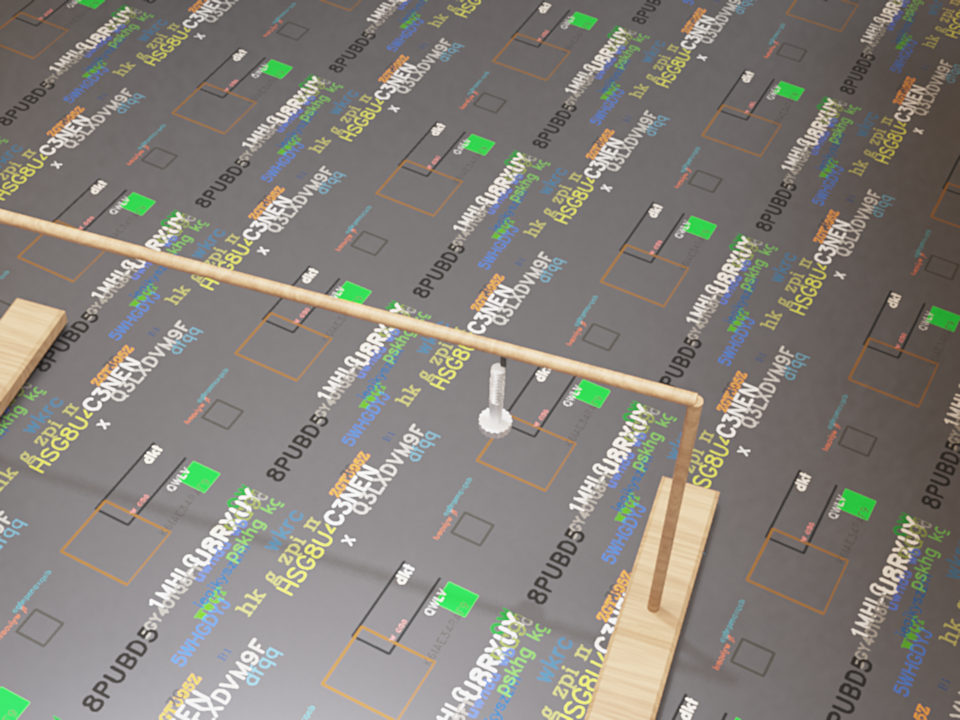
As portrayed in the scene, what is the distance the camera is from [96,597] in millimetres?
751

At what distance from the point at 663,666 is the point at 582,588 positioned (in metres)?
0.06

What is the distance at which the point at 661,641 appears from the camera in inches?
28.73

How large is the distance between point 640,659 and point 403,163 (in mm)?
379

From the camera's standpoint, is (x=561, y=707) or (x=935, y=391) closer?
(x=561, y=707)

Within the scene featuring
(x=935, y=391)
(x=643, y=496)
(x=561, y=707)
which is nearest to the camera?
(x=561, y=707)

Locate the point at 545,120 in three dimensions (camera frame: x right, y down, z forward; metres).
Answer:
(0.042, -0.154, 1.000)

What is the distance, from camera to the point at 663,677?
718 millimetres

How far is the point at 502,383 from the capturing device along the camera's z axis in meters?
0.65

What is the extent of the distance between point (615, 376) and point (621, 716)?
17.0 centimetres

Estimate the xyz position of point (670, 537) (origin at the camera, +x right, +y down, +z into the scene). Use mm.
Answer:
(85, 79, 694)

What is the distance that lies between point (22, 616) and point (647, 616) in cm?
29.8

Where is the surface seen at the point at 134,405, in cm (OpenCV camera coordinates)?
(-18.5, 2.4, 83.2)

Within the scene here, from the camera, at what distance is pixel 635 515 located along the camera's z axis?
31.22 inches

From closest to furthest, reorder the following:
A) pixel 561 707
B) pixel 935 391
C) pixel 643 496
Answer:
pixel 561 707, pixel 643 496, pixel 935 391

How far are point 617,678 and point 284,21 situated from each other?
1.803 ft

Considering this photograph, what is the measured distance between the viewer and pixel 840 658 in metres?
0.74

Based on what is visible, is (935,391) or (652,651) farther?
(935,391)

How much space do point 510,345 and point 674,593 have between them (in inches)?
7.02

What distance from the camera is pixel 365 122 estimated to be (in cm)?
99.4

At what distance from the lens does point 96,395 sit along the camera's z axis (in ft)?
2.74

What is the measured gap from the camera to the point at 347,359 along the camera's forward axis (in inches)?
33.78

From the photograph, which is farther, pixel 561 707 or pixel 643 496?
pixel 643 496
